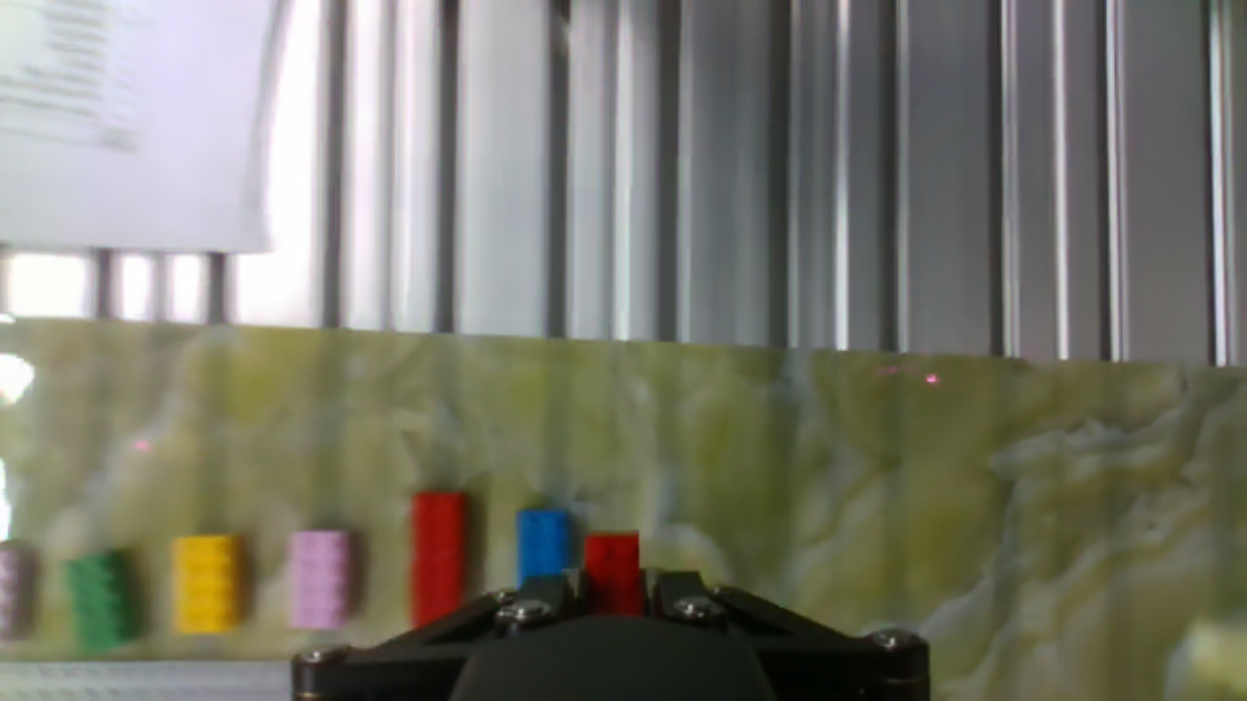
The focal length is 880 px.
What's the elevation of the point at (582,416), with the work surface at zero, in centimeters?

0.0 centimetres

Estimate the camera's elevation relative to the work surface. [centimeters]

30.7 centimetres

